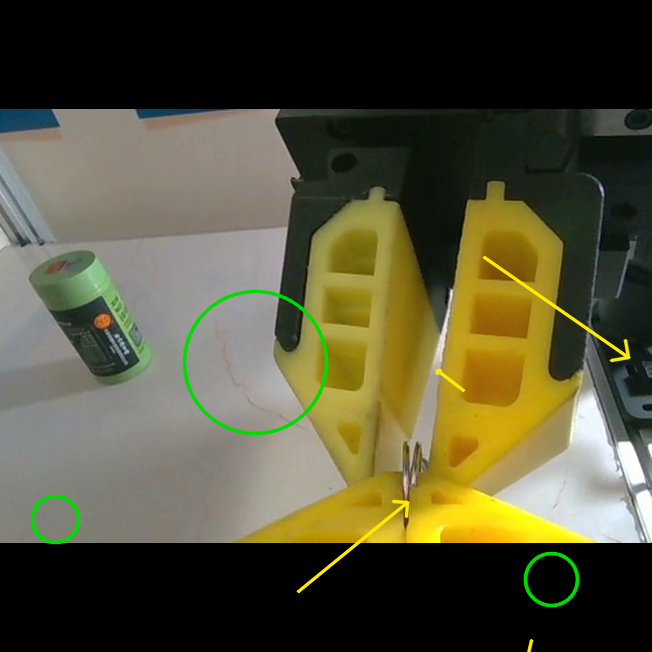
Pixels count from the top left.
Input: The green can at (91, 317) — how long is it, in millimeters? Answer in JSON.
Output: {"estimate_mm": 115}
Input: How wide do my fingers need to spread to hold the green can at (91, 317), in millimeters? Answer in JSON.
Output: {"estimate_mm": 51}
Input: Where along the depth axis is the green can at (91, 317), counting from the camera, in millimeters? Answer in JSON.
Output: {"estimate_mm": 397}
